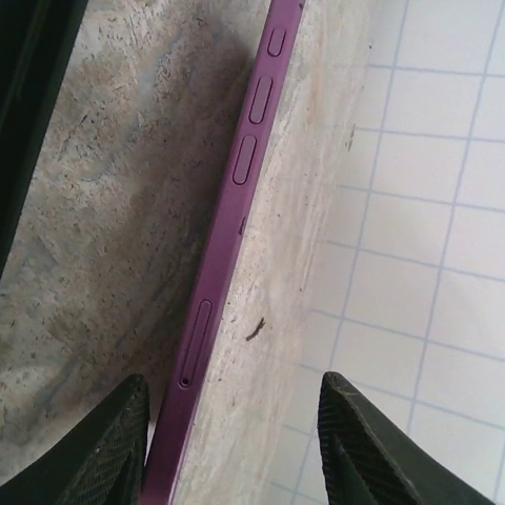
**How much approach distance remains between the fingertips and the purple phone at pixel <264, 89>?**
1.9 in

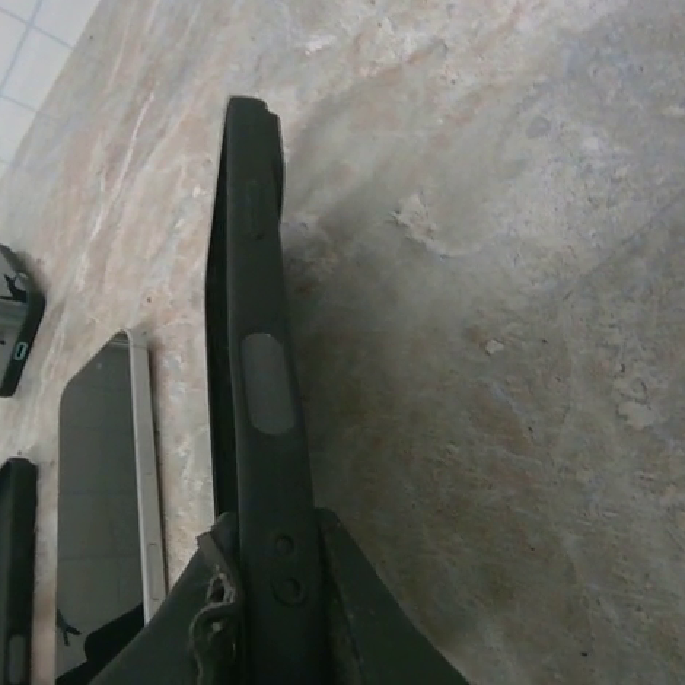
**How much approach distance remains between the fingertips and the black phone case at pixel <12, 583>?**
4.5 in

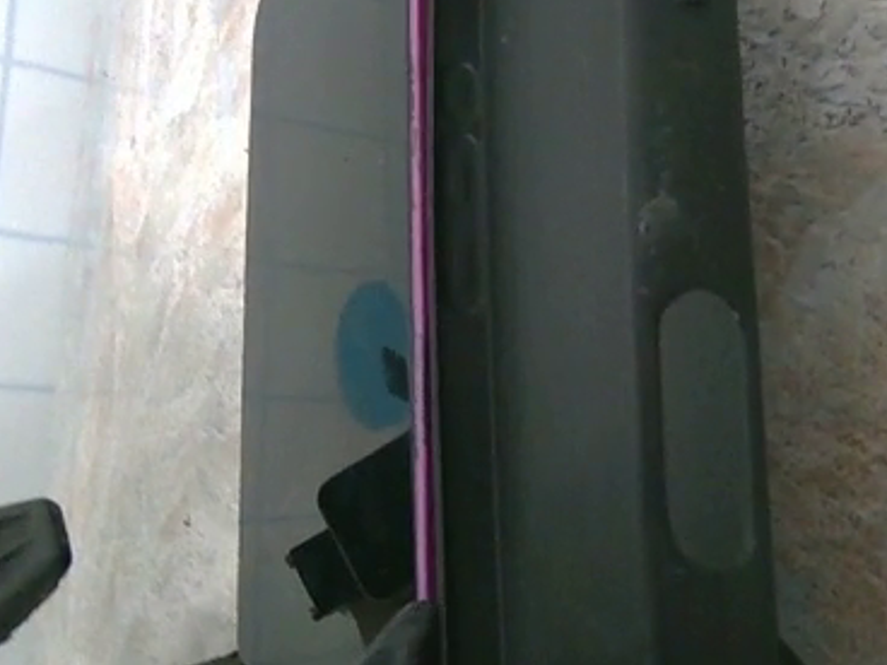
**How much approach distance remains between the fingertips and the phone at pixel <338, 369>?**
2.4 in

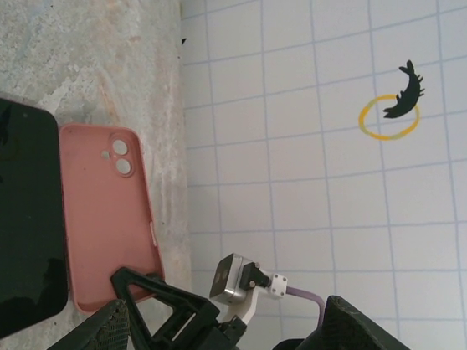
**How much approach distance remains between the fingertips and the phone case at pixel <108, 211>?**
6.8 in

